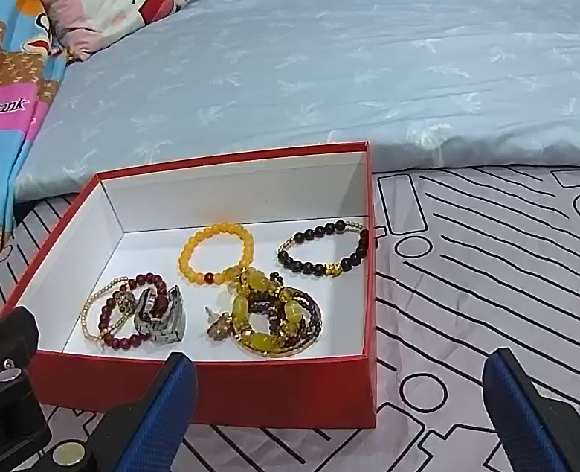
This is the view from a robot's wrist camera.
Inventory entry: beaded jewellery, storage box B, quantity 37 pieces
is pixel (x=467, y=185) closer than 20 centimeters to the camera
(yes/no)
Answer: no
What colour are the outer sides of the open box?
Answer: Red
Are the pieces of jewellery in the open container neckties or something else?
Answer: Bracelets
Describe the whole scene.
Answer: An open box holding several beaded pieces of jewellery sits on fabric patterned with black lines and circles. Behind it is a pale blue cover, with a colourful cloth and part of a pillow at the upper left. Dark gripper parts show along the bottom edge.
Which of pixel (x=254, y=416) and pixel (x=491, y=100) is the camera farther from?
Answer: pixel (x=491, y=100)
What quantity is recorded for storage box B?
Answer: 37 pieces
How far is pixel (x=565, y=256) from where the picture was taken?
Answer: approx. 28.0 centimeters
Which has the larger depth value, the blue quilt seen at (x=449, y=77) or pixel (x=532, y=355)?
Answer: the blue quilt seen at (x=449, y=77)
